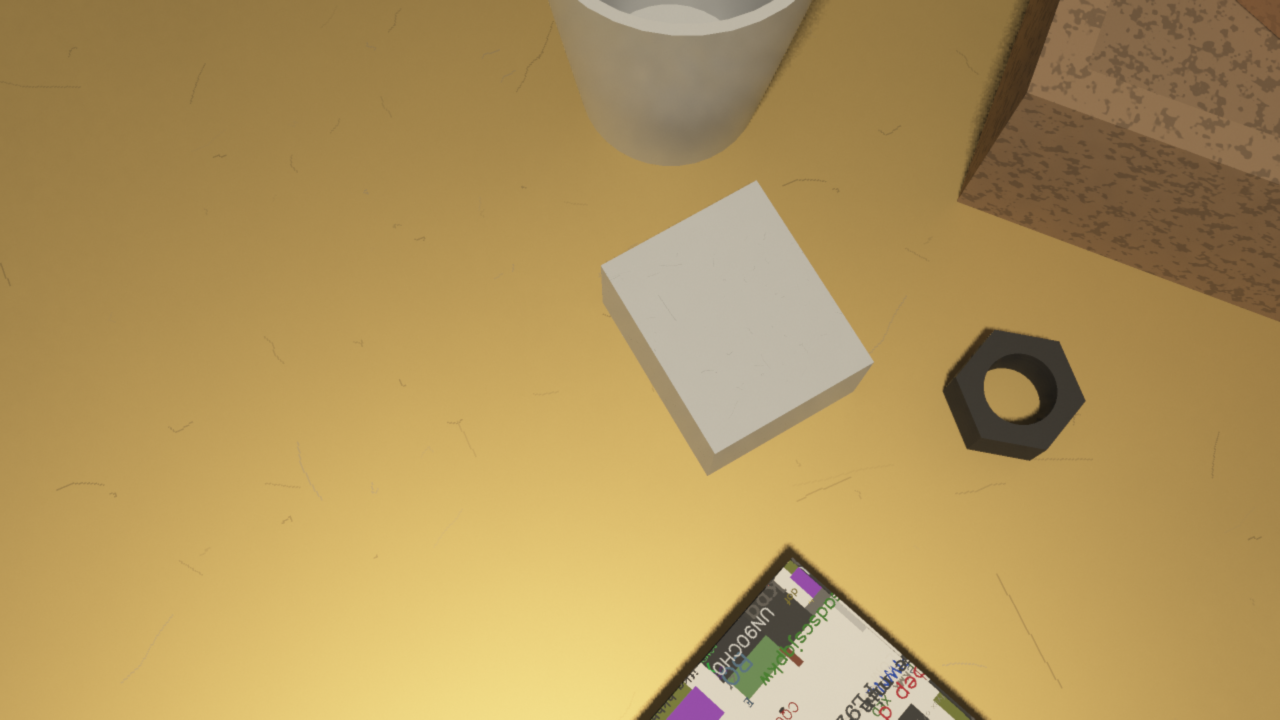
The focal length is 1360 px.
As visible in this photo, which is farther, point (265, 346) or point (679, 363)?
point (265, 346)

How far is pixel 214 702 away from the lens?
1.236ft

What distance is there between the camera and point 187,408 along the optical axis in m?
0.40

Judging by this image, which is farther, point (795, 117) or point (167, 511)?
point (795, 117)

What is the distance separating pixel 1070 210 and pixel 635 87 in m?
0.14

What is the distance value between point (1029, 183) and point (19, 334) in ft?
0.98

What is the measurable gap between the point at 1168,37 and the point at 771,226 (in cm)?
15.4

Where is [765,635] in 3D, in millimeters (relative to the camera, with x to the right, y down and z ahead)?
(33, 73, 360)

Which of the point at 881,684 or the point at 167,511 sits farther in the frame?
the point at 167,511

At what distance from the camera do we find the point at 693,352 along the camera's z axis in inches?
14.50

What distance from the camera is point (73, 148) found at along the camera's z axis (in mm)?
418

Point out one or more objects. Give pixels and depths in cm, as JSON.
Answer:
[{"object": "block", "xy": [733, 327], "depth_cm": 37.0}]

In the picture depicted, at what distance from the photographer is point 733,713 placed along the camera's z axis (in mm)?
354

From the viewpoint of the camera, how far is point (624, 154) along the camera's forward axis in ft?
1.38

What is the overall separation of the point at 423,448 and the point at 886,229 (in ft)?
0.50

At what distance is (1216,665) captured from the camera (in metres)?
0.38

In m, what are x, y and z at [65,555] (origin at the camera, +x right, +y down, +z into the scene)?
(-0.163, 0.055, 0.386)

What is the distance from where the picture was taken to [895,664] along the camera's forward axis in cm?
35.8
